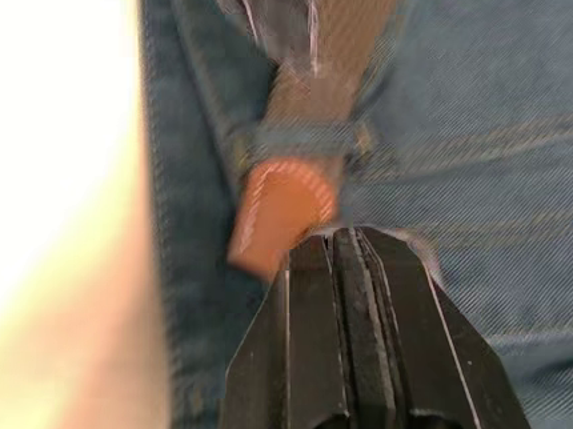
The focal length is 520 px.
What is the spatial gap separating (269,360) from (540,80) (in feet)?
0.646

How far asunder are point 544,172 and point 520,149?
0.040ft

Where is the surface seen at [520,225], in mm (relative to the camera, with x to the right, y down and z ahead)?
(83, 4, 183)

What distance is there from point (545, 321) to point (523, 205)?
0.041m

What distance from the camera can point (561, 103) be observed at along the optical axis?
0.683ft

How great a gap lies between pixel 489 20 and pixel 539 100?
1.60 inches

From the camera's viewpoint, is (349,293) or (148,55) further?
(148,55)

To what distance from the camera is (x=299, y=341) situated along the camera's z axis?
6.2cm

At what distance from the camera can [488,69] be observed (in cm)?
20.8

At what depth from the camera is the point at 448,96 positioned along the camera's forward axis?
0.199 m

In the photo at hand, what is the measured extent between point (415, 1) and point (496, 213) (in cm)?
9.2

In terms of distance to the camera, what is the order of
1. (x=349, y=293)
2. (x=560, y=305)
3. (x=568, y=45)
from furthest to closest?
1. (x=568, y=45)
2. (x=560, y=305)
3. (x=349, y=293)

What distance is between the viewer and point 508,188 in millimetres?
188

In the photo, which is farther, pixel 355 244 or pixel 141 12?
pixel 141 12

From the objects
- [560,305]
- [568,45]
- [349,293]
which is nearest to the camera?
[349,293]

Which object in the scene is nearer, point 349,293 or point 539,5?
point 349,293

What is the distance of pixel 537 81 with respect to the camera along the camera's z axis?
0.210 m

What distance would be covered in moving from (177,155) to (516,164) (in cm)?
12.4

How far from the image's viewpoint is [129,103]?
0.179m

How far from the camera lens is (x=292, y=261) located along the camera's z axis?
0.249ft

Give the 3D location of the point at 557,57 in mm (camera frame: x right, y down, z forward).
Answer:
(116, -67, 216)

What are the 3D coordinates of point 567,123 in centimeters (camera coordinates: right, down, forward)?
(11.3, -3.7, 20.5)

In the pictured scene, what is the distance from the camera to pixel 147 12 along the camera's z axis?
189mm
